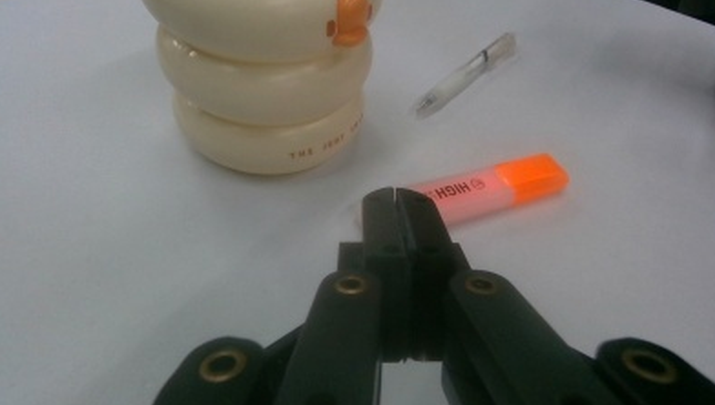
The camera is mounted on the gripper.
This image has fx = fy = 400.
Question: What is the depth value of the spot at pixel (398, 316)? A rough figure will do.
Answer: ~8 centimeters

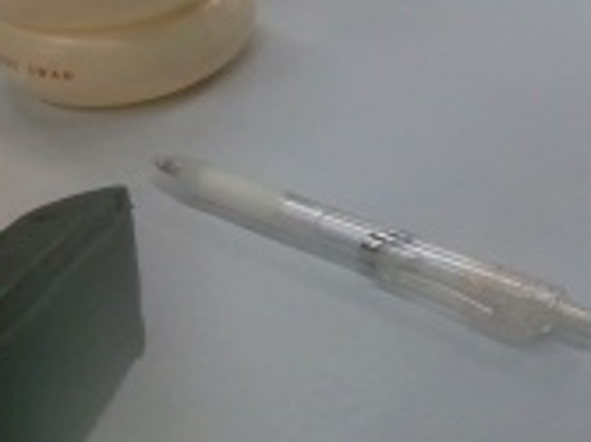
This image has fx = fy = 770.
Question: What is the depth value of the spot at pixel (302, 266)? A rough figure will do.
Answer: ~22 centimeters

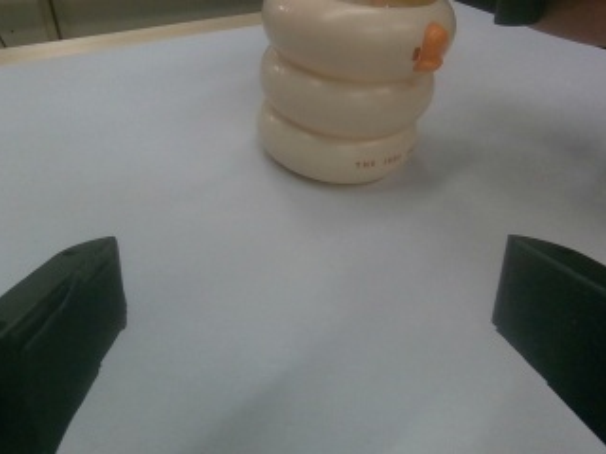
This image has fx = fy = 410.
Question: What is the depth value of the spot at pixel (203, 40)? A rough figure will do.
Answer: ~40 centimeters

